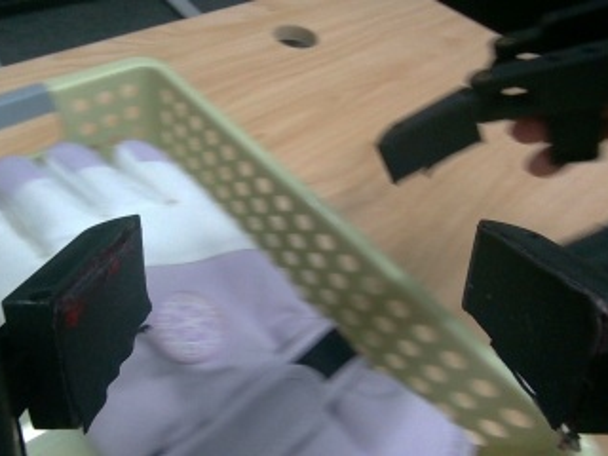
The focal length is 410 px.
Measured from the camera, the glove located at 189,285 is 17.4 centimeters away.
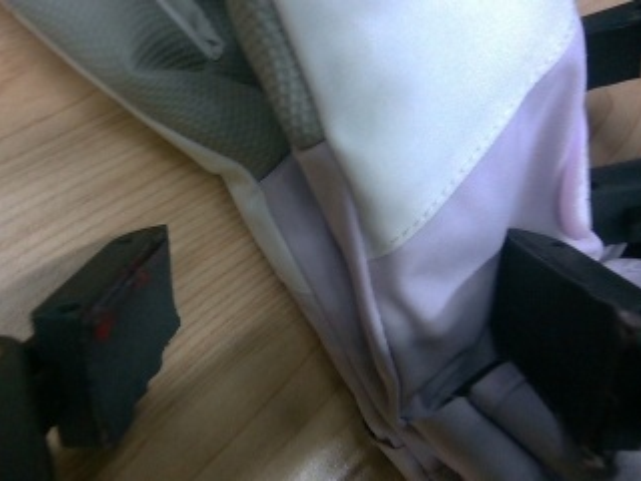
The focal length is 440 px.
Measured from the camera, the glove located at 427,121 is 7.4 centimeters away.
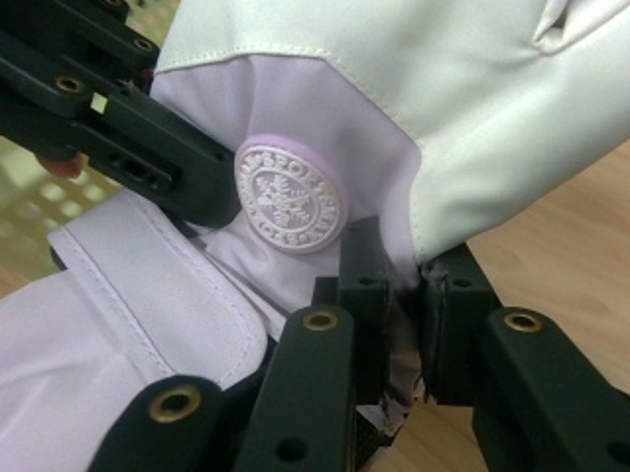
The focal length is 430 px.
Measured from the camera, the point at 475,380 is 7.7 centimeters away.
